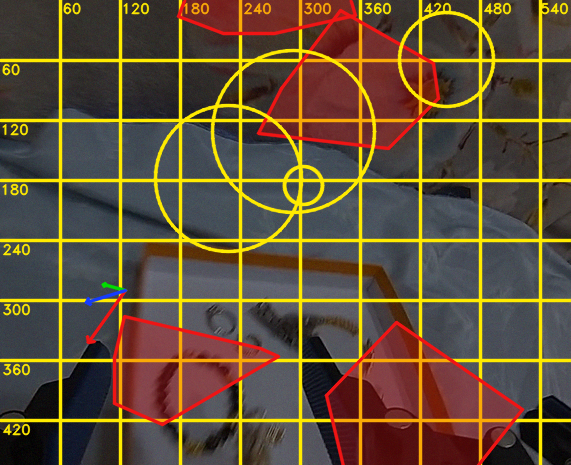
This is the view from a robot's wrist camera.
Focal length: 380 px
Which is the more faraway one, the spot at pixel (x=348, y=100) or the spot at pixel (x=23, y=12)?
The spot at pixel (x=348, y=100) is farther.
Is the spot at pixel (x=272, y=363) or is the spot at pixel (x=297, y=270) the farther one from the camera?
I think the spot at pixel (x=297, y=270).
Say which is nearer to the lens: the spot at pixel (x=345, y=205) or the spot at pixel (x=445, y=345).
The closer one is the spot at pixel (x=445, y=345).
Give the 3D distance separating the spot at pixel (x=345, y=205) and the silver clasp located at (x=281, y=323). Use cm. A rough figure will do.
About 15 centimeters apart.
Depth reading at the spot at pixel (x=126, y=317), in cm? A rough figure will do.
24 centimeters or so.
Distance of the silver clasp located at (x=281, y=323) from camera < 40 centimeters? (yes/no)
Yes.
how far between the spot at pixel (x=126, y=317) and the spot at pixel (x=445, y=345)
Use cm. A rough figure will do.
About 27 centimeters, straight-line.
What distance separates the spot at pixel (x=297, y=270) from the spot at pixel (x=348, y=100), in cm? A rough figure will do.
Best guess: 19 centimeters.
